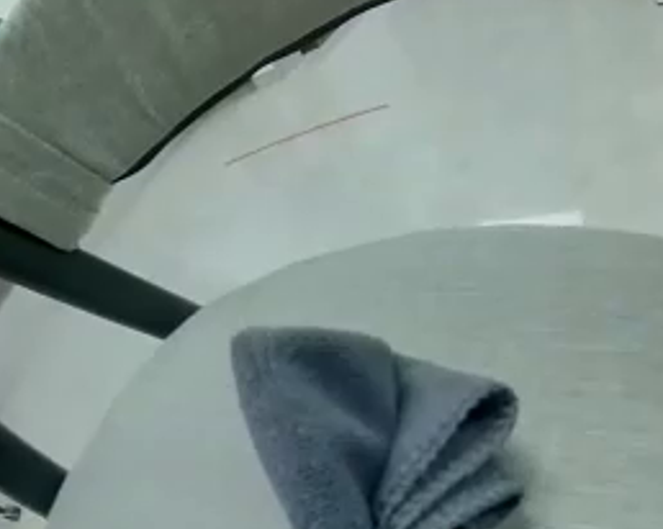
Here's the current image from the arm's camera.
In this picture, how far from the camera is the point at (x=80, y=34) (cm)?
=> It's about 19.5 centimetres away.
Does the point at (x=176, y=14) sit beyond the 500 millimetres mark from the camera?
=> Nope
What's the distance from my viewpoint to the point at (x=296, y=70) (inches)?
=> Roughly 98.4 inches from the viewpoint.
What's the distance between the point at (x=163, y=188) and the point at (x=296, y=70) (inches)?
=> Roughly 45.2 inches.
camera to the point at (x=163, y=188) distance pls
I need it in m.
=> Close to 2.205 metres.
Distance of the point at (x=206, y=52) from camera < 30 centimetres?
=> Yep
